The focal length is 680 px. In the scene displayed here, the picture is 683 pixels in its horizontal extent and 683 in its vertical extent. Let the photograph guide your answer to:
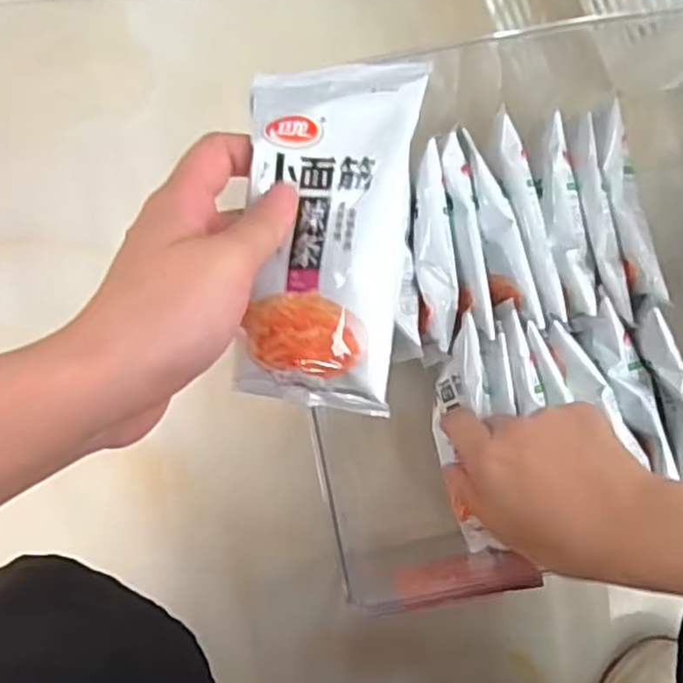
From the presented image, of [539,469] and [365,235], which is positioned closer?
[365,235]

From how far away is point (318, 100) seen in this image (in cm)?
27.4

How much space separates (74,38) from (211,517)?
0.358 meters

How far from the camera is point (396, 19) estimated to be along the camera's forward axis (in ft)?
1.693

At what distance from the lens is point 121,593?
0.351 m

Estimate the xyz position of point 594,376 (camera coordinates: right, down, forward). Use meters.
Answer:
(0.154, 0.022, 0.420)

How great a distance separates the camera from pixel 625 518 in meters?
0.307

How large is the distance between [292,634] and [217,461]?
12.9 centimetres

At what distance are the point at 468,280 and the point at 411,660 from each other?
0.266 metres

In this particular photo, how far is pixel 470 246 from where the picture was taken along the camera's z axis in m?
0.422

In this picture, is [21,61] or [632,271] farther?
[21,61]

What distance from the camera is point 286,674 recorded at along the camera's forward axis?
46.0 cm

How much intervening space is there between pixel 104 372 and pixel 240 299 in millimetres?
53

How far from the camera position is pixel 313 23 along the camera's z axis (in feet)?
1.681

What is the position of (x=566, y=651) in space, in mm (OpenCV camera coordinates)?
(157, 216, 479)

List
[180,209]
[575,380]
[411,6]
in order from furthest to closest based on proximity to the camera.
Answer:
[411,6]
[575,380]
[180,209]

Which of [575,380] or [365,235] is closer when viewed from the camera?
[365,235]

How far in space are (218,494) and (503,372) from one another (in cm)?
21.7

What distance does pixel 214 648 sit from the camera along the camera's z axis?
0.460m

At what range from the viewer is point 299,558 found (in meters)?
0.477

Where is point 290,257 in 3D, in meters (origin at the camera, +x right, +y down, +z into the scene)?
(-0.020, -0.033, 0.271)

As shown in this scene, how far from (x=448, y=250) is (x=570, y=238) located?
76 mm

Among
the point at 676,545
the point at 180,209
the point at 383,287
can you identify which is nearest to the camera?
the point at 180,209
